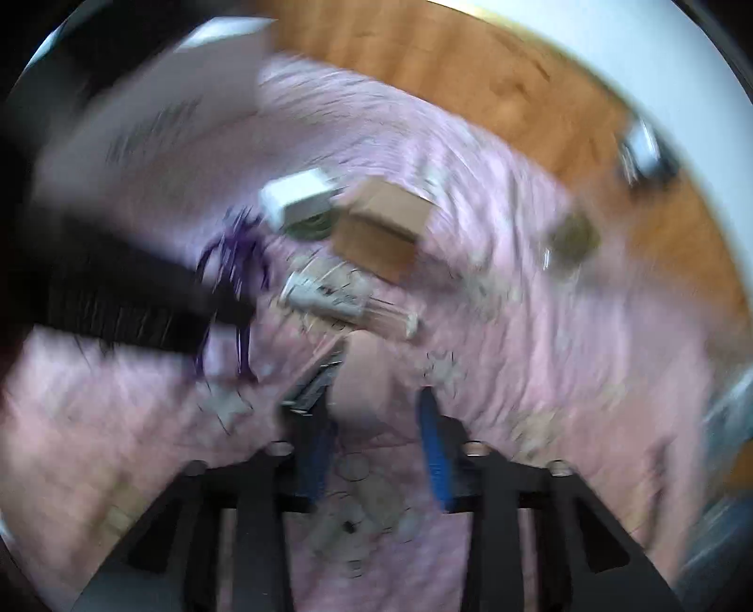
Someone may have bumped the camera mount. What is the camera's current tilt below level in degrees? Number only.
56

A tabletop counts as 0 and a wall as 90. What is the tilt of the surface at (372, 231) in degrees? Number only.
86

